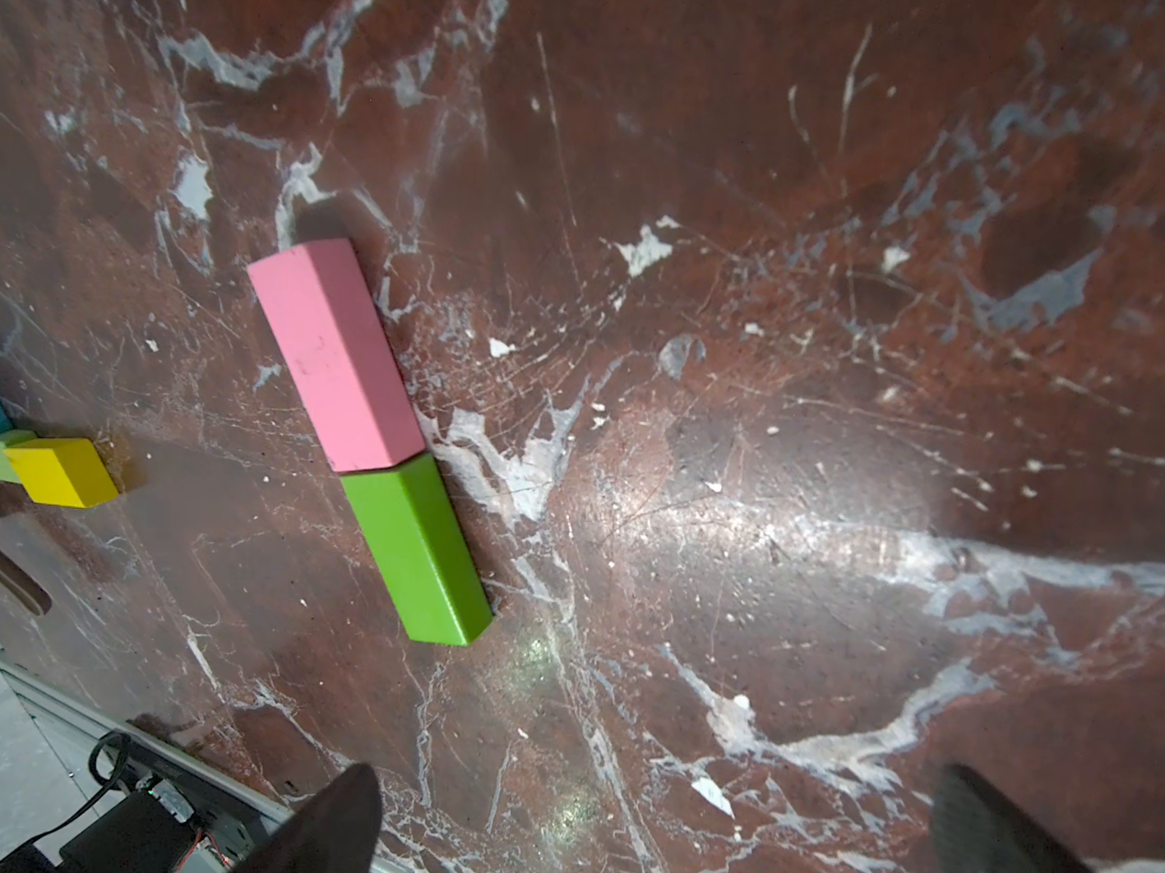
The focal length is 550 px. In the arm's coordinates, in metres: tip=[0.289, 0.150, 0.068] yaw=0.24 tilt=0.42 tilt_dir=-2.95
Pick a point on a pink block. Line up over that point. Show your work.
Pink block: pixel (307, 280)
Where the gripper would land: (754, 577)
Error right in the picture ≈ -0.125 m
Error up in the picture ≈ 0.065 m
Picture right, in the arm's axes = (cos(yaw), sin(yaw)) = (cos(0.24), sin(0.24)) = (0.971, 0.238)
Picture up, in the arm's axes = (-sin(yaw), cos(yaw)) = (-0.238, 0.971)
Move = error right × picture right + error up × picture up = -0.125 × (0.971, 0.238) + 0.065 × (-0.238, 0.971) = (-0.137, 0.033) m
Goal = tip + move = (0.289, 0.150) + (-0.137, 0.033) = (0.152, 0.183) m
Length of the move = √((-0.137)² + 0.033²) = 0.141 m
Already lined up (within 0.02 m)? 0.141 ≥ 0.02, so no
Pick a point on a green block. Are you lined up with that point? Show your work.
Green block: pixel (400, 500)
Where the gripper would land: (754, 577)
Error right in the picture ≈ -0.107 m
Error up in the picture ≈ 0.006 m
Picture right, in the arm's axes = (cos(yaw), sin(yaw)) = (cos(0.24), sin(0.24)) = (0.971, 0.238)
Picture up, in the arm's axes = (-sin(yaw), cos(yaw)) = (-0.238, 0.971)
Move = error right × picture right + error up × picture up = -0.107 × (0.971, 0.238) + 0.006 × (-0.238, 0.971) = (-0.105, -0.020) m
Goal = tip + move = (0.289, 0.150) + (-0.105, -0.020) = (0.184, 0.130) m
Length of the move = √((-0.105)² + (-0.020)²) = 0.107 m
Lined up (within 0.02 m)? 0.107 ≥ 0.02, so no
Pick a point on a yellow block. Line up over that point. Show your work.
Yellow block: pixel (60, 469)
Where the gripper would land: (754, 577)
Error right in the picture ≈ -0.336 m
Error up in the picture ≈ -0.030 m, ignoring height (the point only appears above the landing spot because of the viewpoint)
Picture right, in the arm's axes = (cos(yaw), sin(yaw)) = (cos(0.24), sin(0.24)) = (0.971, 0.238)
Picture up, in the arm's axes = (-sin(yaw), cos(yaw)) = (-0.238, 0.971)
Move = error right × picture right + error up × picture up = -0.336 × (0.971, 0.238) + (-0.030) × (-0.238, 0.971) = (-0.319, -0.109) m
Goal = tip + move = (0.289, 0.150) + (-0.319, -0.109) = (-0.030, 0.041) m
Length of the move = √((-0.319)² + (-0.109)²) = 0.337 m
Already lined up (within 0.02 m)? 0.337 ≥ 0.02, so no
